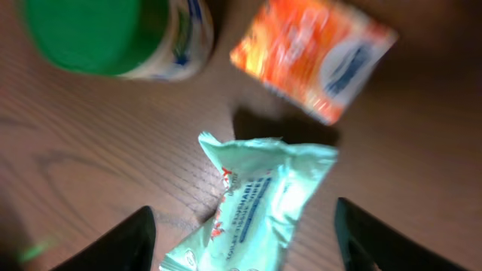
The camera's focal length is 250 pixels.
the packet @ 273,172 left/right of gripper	Right
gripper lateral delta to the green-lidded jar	Left: 4.3 centimetres
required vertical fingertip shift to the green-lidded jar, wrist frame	Up: 6.6 centimetres
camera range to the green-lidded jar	9.6 centimetres
